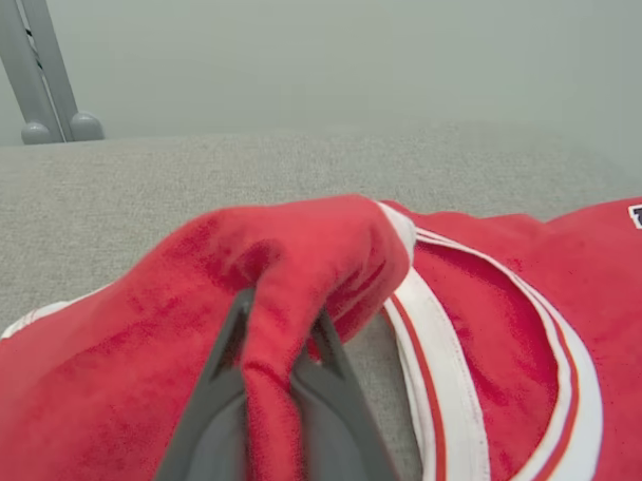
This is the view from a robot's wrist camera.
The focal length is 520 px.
Distance between the spot at pixel (x=37, y=271) and the spot at pixel (x=37, y=93) please
(Unit: centimeters) A rough figure will do. Answer: about 50 centimetres
Straight-line distance, the spot at pixel (x=7, y=14) to the spot at pixel (x=625, y=260) in centimeters? A rough figure will do. Answer: about 67 centimetres
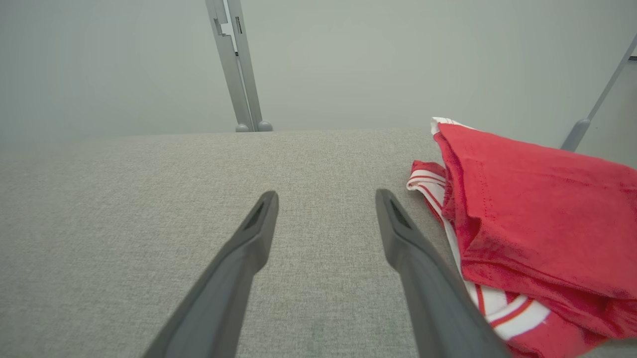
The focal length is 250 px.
Distance between the spot at pixel (x=534, y=122) and the spot at pixel (x=472, y=338) please
(Unit: centimeters) A rough figure will do. Answer: about 90 centimetres
Straight-line distance, the spot at pixel (x=157, y=225) to the spot at pixel (x=574, y=206) in centimeters? A rough figure will do. Answer: about 34 centimetres
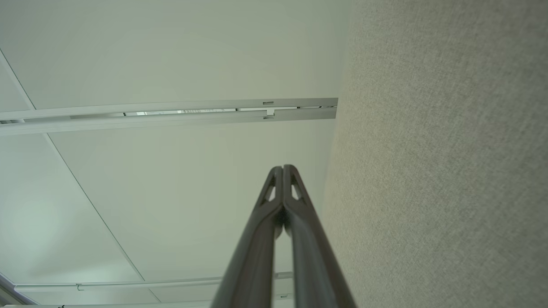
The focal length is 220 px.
Distance between the spot at pixel (x=265, y=47) and the spot at pixel (x=192, y=7) please
(Unit: centimeters) A rough figure will do. Answer: about 21 centimetres
Straight-line distance, the spot at pixel (x=228, y=237) to the spot at pixel (x=447, y=281) in centimeters? A rough figure will do. Answer: about 99 centimetres
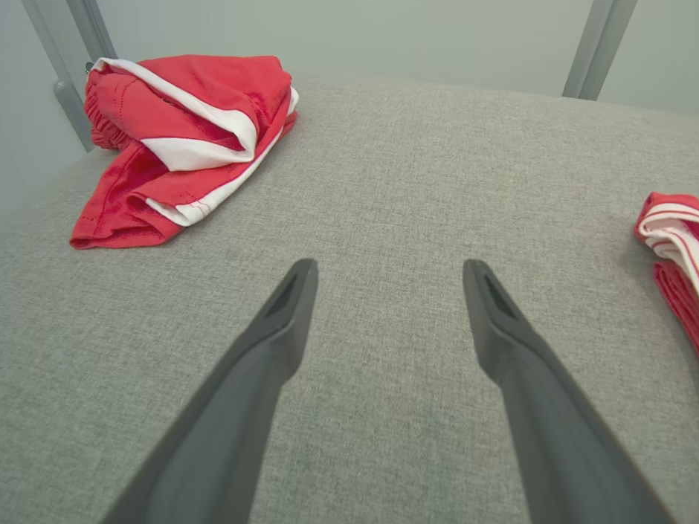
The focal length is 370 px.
Distance between the spot at pixel (x=508, y=325) and the spot at pixel (x=173, y=369) please
(Unit: centimeters) A rough figure will do. Answer: about 15 centimetres
Straight-line distance, the spot at pixel (x=297, y=407) to the spot at pixel (x=176, y=293) in centimeters? A rough figure will do. Answer: about 9 centimetres
